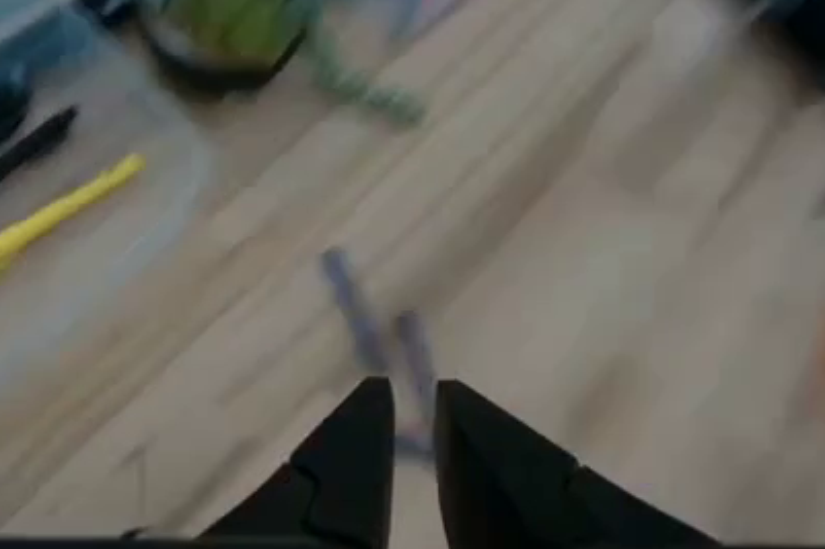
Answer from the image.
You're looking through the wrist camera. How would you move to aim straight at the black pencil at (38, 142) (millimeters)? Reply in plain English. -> Aiming the tool tip at the black pencil at (38, 142) without moving forward requires 193 mm left and 11 mm up.
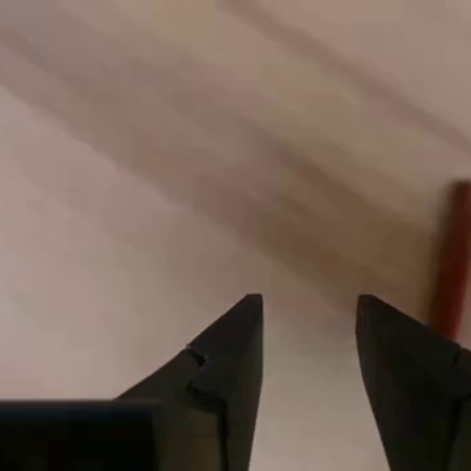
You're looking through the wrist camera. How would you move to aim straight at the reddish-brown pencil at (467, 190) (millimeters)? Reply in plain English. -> Aiming the tool tip at the reddish-brown pencil at (467, 190) without moving forward requires 36 mm right and 30 mm up.
